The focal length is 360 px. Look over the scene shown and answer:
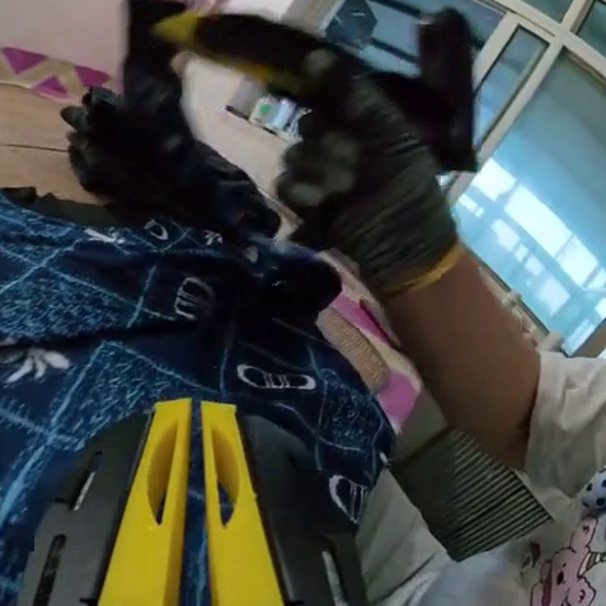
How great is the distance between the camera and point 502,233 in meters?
1.412

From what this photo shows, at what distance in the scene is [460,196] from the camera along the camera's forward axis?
145.3 cm

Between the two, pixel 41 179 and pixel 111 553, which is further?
pixel 41 179

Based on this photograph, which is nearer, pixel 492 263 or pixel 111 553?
pixel 111 553

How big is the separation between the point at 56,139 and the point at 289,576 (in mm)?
1075

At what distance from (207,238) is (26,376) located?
1.503 feet

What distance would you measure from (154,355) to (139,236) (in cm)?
24.0

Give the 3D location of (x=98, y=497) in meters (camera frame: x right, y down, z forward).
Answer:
(-0.046, 0.044, 0.064)

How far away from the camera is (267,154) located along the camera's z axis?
159.8 centimetres

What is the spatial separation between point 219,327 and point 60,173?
485mm

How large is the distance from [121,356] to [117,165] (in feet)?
1.403

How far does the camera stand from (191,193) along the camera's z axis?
2.088 feet

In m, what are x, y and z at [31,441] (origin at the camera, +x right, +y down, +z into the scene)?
(-0.164, 0.078, 0.162)

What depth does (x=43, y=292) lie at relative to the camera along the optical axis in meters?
0.276

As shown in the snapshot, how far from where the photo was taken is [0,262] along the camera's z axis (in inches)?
10.57

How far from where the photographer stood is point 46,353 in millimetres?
227

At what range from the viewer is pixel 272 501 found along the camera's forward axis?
7.7 centimetres

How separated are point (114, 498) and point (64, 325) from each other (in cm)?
25.3

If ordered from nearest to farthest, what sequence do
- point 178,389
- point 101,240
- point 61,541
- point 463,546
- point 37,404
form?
point 61,541, point 37,404, point 178,389, point 101,240, point 463,546

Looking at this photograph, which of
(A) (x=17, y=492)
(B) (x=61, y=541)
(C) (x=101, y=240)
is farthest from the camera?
(C) (x=101, y=240)

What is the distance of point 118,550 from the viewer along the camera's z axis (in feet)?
0.176

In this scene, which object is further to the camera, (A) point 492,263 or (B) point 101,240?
(A) point 492,263

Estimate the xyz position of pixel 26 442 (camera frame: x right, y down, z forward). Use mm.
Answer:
(-166, 78, 159)
